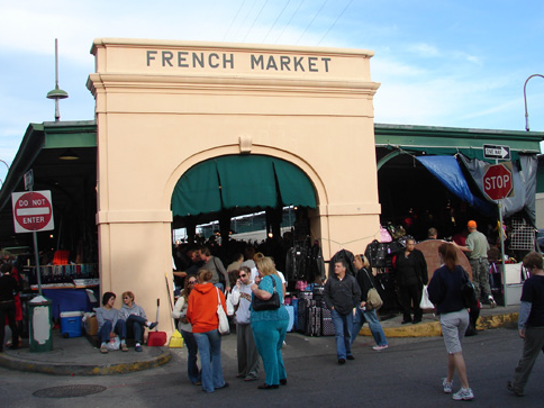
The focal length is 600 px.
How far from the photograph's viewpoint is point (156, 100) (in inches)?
491

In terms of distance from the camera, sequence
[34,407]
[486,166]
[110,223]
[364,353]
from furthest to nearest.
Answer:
[486,166], [110,223], [364,353], [34,407]

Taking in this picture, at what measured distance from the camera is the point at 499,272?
13967 millimetres

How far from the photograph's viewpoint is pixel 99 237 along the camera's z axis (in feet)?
39.3

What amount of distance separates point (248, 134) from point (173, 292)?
370 cm

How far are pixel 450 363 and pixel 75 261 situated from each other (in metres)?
14.1

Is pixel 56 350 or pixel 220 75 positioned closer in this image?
pixel 56 350

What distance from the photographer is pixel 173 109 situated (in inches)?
494

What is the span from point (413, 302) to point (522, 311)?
5612mm

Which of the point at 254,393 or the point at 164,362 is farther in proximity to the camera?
the point at 164,362

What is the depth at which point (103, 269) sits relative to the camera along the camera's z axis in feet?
38.7

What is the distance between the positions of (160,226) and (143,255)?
0.67 meters

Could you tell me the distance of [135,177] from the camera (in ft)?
39.8

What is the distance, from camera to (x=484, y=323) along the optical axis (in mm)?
11554

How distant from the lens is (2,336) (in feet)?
36.5

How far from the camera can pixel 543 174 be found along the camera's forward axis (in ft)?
150

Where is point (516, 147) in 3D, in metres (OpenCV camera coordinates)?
(6.39, -1.47, 15.80)

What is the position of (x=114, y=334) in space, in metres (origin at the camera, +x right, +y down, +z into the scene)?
(-2.80, 2.31, 10.69)

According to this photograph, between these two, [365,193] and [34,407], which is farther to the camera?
[365,193]

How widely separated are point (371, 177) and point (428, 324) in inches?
148

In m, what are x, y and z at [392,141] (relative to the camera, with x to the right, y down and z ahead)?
(2.90, -1.51, 14.49)

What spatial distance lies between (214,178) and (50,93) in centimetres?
695

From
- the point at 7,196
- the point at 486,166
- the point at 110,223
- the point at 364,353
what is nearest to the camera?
the point at 364,353
